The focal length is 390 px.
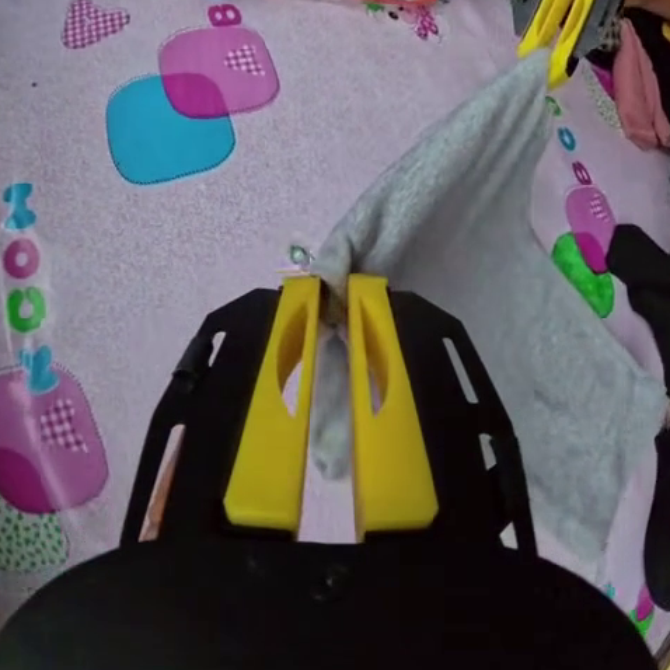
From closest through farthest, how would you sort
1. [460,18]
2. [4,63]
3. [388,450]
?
[388,450]
[4,63]
[460,18]

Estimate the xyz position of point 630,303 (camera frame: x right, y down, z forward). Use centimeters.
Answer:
(48.9, -3.8, 54.9)

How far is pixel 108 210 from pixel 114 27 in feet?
0.837

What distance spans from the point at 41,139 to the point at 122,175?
0.377ft

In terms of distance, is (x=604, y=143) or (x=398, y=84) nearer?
(x=398, y=84)

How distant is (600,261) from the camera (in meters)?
0.546

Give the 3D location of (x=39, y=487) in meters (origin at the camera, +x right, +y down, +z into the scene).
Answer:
(-0.299, 0.167, 0.324)

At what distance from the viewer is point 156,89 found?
1.193ft

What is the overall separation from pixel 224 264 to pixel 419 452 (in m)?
0.350

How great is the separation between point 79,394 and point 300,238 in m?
0.282

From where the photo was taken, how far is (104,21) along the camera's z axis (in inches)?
13.36

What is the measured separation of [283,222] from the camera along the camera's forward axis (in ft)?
1.331

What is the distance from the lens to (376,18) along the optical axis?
448 millimetres

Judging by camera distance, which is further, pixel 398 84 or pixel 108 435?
pixel 398 84

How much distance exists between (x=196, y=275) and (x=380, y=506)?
14.01 inches

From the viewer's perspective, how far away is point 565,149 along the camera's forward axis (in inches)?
21.29

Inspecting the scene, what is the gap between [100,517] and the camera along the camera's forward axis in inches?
13.60

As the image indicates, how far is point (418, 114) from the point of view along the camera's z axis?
18.08 inches

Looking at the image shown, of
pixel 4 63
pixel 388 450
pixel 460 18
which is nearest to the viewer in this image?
pixel 388 450

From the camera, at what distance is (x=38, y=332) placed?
1.083 ft

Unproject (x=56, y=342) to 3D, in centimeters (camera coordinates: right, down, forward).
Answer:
(-27.7, 1.5, 33.6)

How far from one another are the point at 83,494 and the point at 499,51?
0.845 m

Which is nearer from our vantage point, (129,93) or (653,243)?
(129,93)
